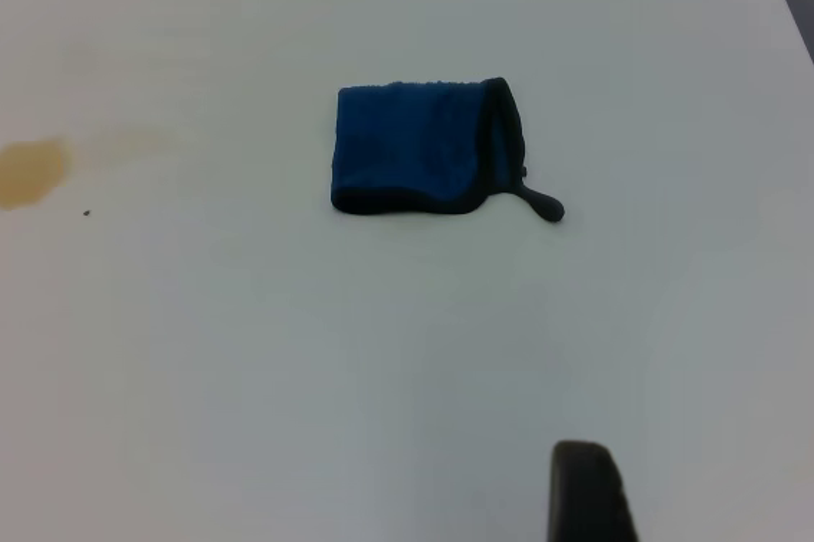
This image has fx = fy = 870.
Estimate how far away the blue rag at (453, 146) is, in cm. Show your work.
Real size ≈ 12.4 cm
Endpoints: (337, 142), (524, 150)
Size in pixels = √((524 - 337)² + (150 - 142)²) = 187 px
Distance from the camera = focal length · real size / size in pixels = 870 · 12.4 / 187 = 57.7 cm
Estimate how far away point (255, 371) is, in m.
0.50
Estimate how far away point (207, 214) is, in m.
0.57
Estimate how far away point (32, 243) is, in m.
0.56
